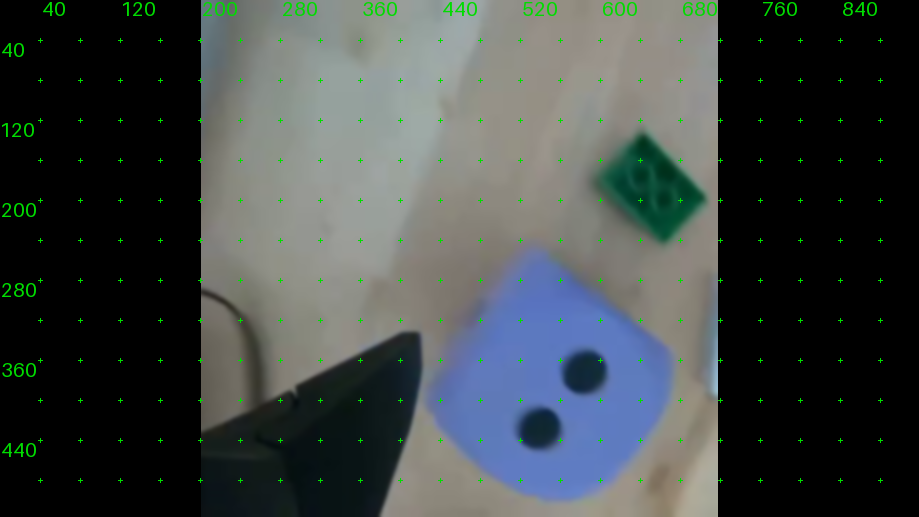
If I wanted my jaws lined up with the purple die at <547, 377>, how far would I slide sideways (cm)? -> Left by 0.3 cm
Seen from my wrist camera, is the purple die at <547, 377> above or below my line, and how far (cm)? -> Down by 4.3 cm
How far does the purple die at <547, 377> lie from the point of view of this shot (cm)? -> ~17.3 cm
